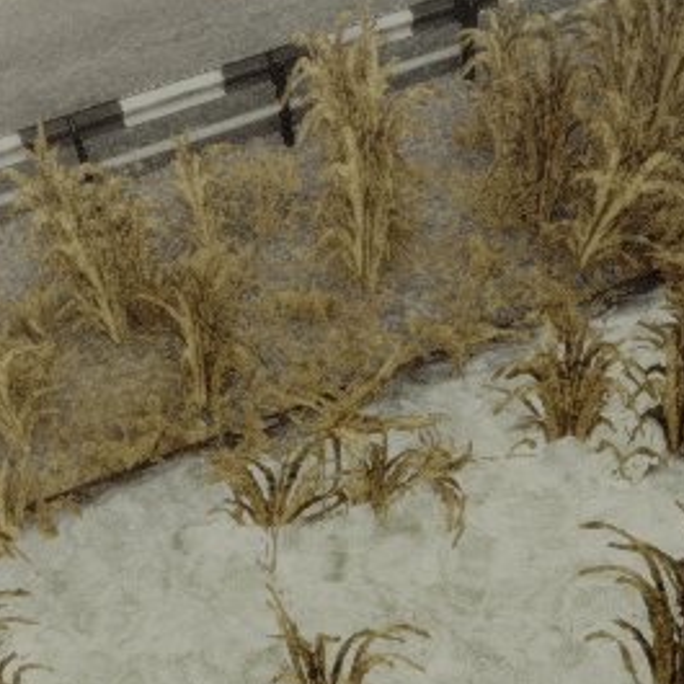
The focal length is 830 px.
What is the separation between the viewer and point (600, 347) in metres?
5.01

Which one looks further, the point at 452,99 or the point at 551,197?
the point at 452,99

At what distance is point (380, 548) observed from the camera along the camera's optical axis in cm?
573

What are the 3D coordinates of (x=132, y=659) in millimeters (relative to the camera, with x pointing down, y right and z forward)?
(1966, -1329, 5195)

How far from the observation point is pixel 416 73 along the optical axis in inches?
349

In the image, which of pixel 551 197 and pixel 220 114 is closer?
pixel 551 197

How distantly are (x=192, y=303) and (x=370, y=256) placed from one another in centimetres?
205

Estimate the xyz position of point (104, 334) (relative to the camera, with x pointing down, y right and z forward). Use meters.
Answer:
(-0.06, -1.87, 6.27)

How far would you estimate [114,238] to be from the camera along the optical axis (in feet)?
18.6

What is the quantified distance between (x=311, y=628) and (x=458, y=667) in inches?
33.7

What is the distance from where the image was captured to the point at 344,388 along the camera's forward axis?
6.01 metres

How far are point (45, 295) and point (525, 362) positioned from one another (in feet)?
11.4

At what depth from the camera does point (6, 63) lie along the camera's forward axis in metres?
9.99

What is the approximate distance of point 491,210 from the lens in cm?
681

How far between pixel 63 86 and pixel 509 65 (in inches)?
204

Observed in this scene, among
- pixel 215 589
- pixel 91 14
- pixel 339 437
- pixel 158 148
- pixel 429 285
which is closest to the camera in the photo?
pixel 339 437

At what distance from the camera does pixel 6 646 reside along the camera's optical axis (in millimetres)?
5153

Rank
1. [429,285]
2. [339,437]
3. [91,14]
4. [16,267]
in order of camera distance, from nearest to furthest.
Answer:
1. [339,437]
2. [429,285]
3. [16,267]
4. [91,14]

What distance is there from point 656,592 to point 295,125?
573 cm

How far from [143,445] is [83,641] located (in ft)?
4.21

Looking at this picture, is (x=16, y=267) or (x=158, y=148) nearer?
(x=16, y=267)

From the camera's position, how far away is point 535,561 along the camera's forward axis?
5665 millimetres

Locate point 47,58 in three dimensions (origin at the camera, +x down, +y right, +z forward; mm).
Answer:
(-3706, -3817, 9959)
